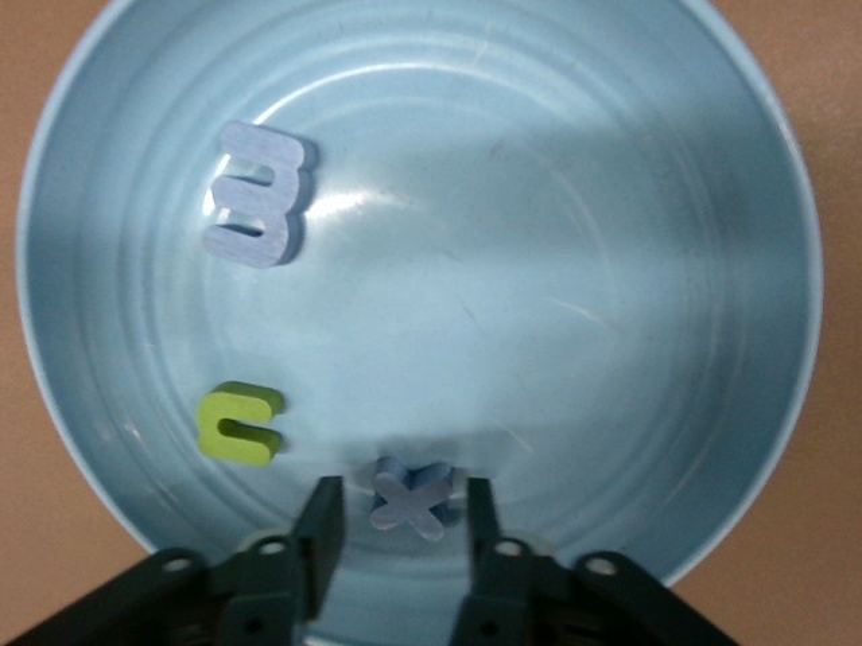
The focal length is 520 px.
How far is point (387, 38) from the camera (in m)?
0.130
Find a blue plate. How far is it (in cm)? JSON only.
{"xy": [565, 269], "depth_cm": 14.4}
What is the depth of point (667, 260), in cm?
13.9
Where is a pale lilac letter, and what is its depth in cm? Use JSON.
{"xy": [255, 195], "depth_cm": 14.0}
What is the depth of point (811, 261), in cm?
11.6
